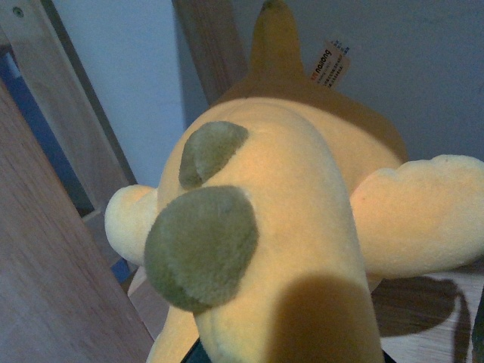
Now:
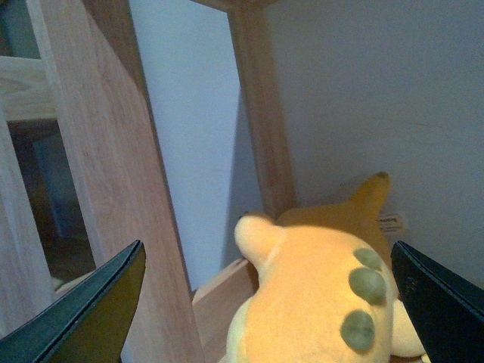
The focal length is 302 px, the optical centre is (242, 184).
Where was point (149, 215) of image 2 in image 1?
[9, 185]
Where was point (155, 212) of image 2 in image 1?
[21, 178]
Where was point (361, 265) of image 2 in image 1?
moved
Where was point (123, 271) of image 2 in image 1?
on the gripper
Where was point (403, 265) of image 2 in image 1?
on the gripper
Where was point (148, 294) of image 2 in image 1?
[41, 305]
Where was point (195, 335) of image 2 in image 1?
[141, 332]
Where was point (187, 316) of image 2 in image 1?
[121, 313]
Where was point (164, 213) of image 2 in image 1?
[42, 176]
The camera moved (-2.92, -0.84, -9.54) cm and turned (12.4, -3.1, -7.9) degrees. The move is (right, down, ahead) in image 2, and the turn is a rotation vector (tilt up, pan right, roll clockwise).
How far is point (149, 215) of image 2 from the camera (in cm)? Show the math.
In image 1: (9, 185)
Lens distortion: small
With the camera's turn undone = (9, 185) rotated by (-12.4, 3.1, 7.9) degrees = (29, 219)
Disparity in x = 29 - 149 = -120 px
Pixels from centre = 29 - 242 = -213 px
Depth = (focal length · move right - pixels from centre · move ahead) / disparity = (302 · (-2.92) - (-213) · (-9.54)) / (-120) = (-881.84 - 2032.02) / (-120) = -2913.86 / (-120) = 24.3 cm
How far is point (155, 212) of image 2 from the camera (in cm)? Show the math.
In image 1: (21, 178)
Lens distortion: small
With the camera's turn undone = (21, 178) rotated by (-12.4, 3.1, 7.9) degrees = (42, 214)
Disparity in x = 42 - 155 = -113 px
Pixels from centre = 42 - 242 = -200 px
Depth = (focal length · move right - pixels from centre · move ahead) / disparity = (302 · (-2.92) - (-200) · (-9.54)) / (-113) = (-881.84 - 1908) / (-113) = -2789.84 / (-113) = 24.7 cm
